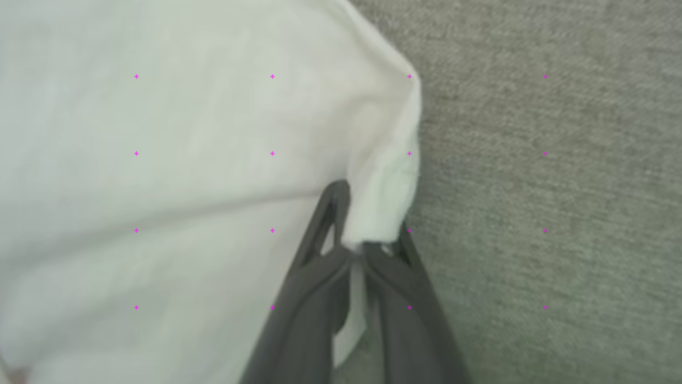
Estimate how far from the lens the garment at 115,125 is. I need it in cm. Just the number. 10.5
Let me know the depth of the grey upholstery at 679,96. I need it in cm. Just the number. 8.1
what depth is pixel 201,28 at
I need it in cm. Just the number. 9.8
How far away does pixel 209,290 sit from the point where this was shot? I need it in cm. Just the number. 10.6
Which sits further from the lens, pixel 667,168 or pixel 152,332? pixel 152,332
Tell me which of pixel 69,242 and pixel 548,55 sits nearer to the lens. pixel 548,55
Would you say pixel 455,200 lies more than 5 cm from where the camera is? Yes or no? Yes.
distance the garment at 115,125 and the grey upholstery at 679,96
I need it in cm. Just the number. 11.6
